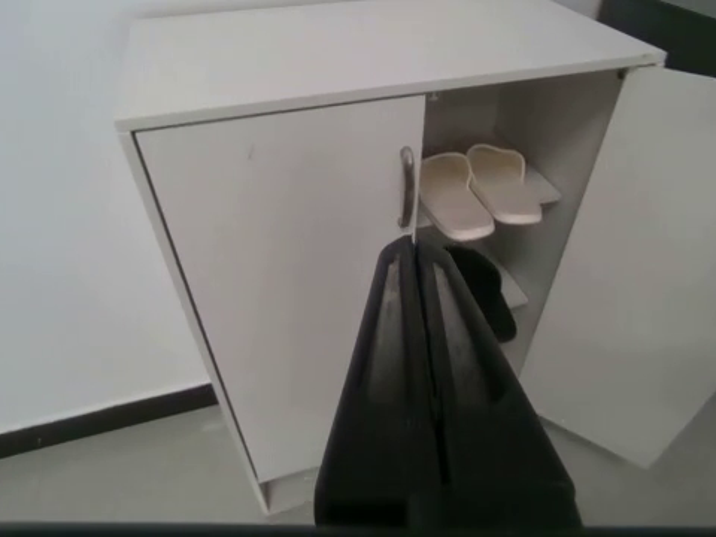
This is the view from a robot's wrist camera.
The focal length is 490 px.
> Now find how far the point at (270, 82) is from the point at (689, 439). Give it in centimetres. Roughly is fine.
104 centimetres.
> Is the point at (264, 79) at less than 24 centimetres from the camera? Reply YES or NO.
NO.
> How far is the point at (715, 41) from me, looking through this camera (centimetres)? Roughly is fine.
54 centimetres.
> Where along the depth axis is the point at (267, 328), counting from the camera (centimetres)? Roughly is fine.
51 centimetres.
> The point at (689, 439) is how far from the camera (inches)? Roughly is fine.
37 inches.
